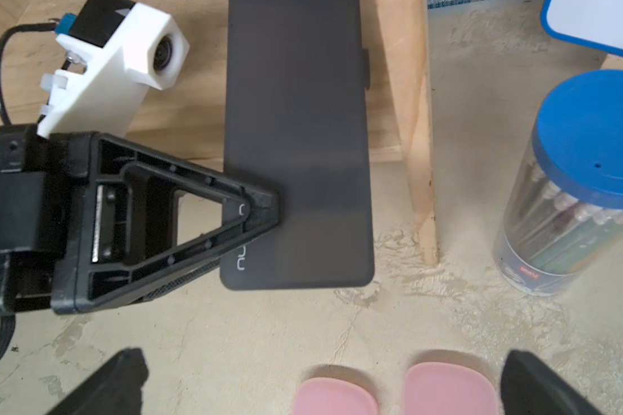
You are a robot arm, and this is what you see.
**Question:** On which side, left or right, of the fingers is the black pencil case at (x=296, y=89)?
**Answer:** Left

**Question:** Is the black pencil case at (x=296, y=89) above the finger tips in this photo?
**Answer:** Yes

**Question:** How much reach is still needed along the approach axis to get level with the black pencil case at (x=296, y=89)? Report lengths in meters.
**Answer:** 0.124 meters

